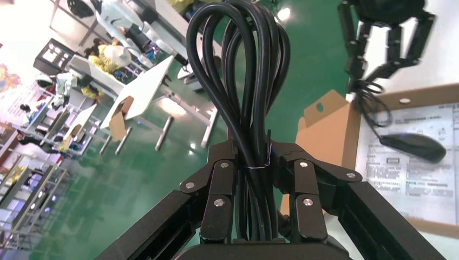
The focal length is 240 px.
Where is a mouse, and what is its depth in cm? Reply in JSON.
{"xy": [416, 144], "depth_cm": 39.9}
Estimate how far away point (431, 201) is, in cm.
36.6
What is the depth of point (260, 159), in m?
0.132
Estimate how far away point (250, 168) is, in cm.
13.2
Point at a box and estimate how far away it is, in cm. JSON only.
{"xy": [332, 116], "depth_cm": 52.5}
